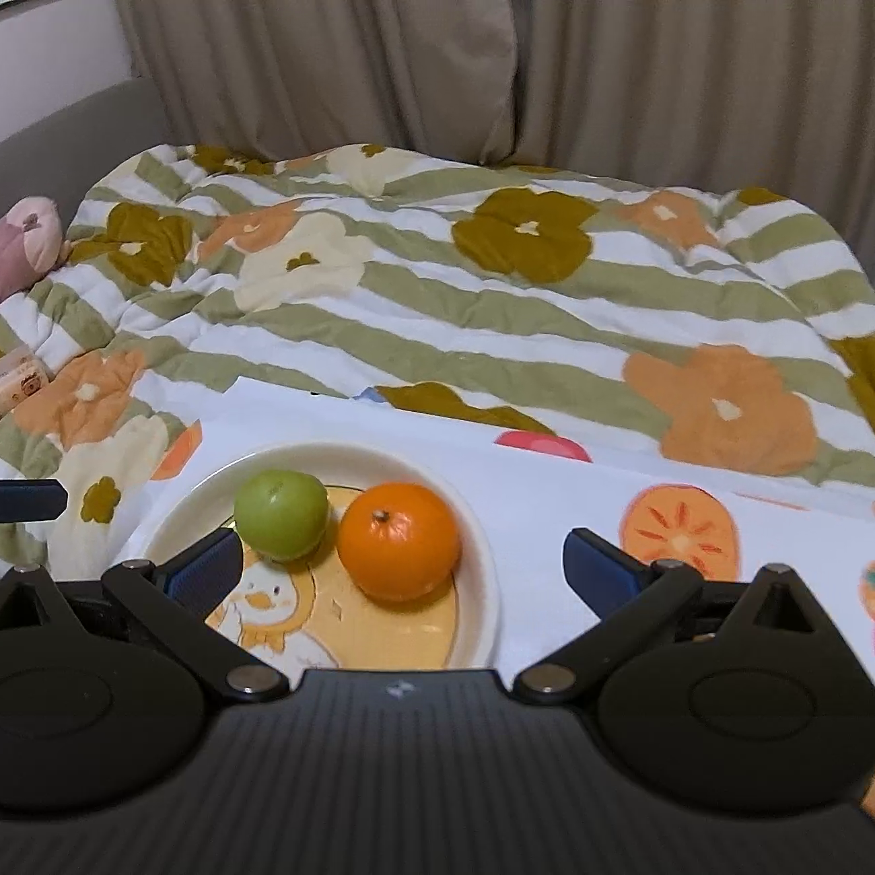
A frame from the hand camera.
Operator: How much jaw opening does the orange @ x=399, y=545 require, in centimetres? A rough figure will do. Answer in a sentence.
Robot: To fit around the orange @ x=399, y=545, the fingers should spread 6 centimetres.
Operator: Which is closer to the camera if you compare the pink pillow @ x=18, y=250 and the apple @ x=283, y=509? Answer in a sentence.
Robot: In the comparison between the pink pillow @ x=18, y=250 and the apple @ x=283, y=509, the closer to the camera is the apple.
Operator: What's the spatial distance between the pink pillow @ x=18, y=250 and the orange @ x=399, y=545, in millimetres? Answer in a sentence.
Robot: The estimated distance from the orange @ x=399, y=545 to the pink pillow @ x=18, y=250 is 976 millimetres.
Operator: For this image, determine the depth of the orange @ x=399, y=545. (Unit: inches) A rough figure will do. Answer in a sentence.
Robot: The estimated depth of the orange @ x=399, y=545 from the camera is 9 inches.
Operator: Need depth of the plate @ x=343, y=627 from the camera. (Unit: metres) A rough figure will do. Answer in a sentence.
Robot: In this image, the depth of the plate @ x=343, y=627 is roughly 0.25 metres.
